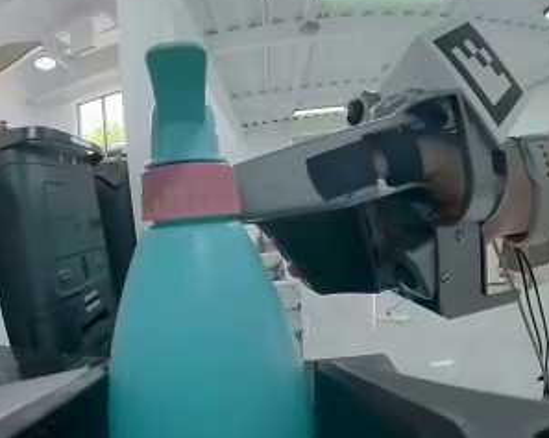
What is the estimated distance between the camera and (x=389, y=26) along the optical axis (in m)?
2.625

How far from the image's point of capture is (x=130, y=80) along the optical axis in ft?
3.651

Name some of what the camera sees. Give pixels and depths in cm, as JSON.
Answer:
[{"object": "spray bottle", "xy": [215, 413], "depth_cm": 7.8}]

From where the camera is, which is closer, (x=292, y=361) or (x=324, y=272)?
(x=292, y=361)

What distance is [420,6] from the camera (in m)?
2.387

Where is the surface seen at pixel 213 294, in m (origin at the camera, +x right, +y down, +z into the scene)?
(-0.020, 0.026, 0.090)

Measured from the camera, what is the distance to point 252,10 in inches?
91.49

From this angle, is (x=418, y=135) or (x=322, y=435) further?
(x=418, y=135)

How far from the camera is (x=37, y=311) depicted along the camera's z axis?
0.597 meters

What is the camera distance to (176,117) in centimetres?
9.7

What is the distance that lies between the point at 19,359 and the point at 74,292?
0.670m

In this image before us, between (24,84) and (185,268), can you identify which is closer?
(185,268)

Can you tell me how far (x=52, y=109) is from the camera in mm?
4136

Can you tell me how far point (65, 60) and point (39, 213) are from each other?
5439 millimetres

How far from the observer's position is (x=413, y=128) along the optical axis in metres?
0.126

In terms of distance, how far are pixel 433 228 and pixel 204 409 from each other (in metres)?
0.133

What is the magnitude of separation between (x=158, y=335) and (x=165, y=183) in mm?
54

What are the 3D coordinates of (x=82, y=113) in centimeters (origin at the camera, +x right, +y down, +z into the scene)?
(-347.7, -205.7, 424.0)
